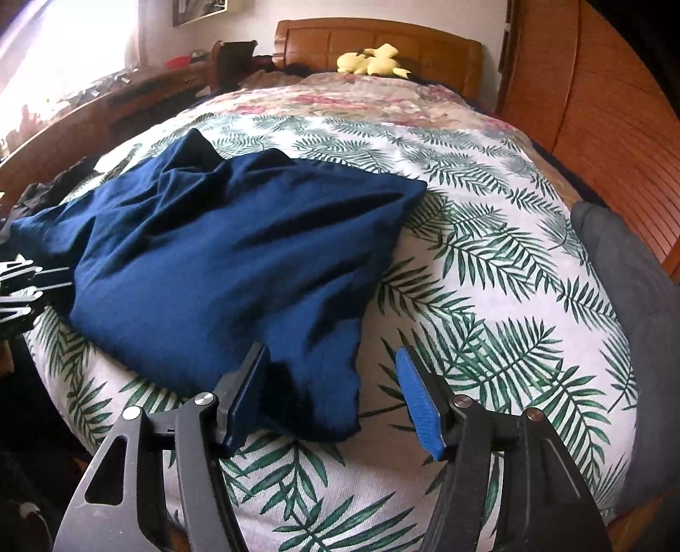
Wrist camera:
Operator: Give me the range from the camera to point (x=468, y=289).
Robot: About 21.5 cm from the camera.
Operator: For this image, is point (x=233, y=175) less than 20 cm away from the camera?
Robot: Nope.
Operator: How much farther than point (x=361, y=461) is point (x=497, y=308) from the camera?
Robot: Around 7.8 cm, I think.
Operator: what depth is point (x=424, y=359) at
Robot: The depth is 16.8 cm.
Operator: Which one is deeper in the image, point (x=237, y=232) or point (x=323, y=211)?
Robot: The more distant is point (x=323, y=211).
Operator: Work out how far point (x=468, y=289) is from point (x=233, y=175).
Robot: Somewhere around 29.0 cm.
Operator: How far is point (x=237, y=232) from point (x=323, y=211)?
Robot: Around 8.2 cm.
